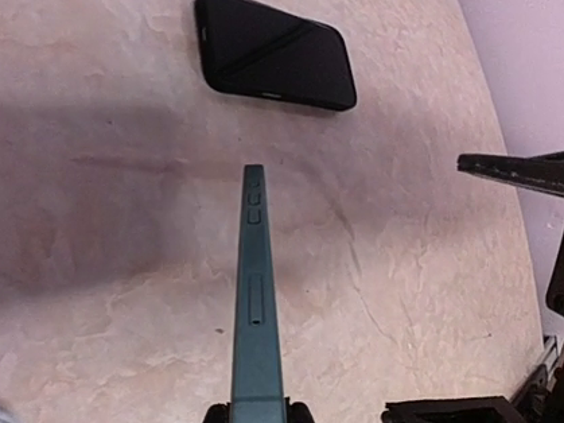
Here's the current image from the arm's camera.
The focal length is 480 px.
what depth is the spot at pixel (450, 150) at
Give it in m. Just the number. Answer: 0.537
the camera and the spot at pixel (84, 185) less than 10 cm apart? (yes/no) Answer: No
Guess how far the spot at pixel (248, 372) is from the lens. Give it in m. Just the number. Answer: 0.077
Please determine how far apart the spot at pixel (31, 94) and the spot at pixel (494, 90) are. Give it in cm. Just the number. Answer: 79.3
